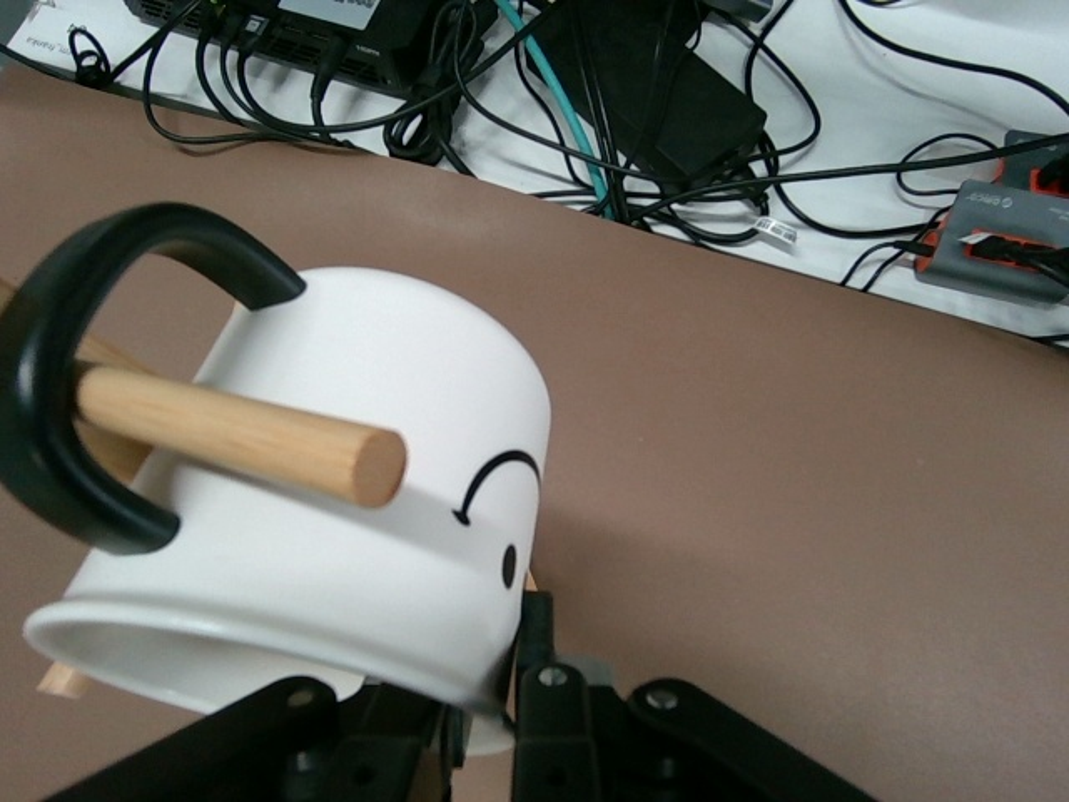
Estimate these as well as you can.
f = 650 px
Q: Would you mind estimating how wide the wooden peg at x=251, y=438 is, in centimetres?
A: 1.1
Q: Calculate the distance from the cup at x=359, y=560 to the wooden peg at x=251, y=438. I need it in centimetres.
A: 3.2
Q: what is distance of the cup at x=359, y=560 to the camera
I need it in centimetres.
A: 10.7
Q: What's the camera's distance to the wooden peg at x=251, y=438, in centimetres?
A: 8.4
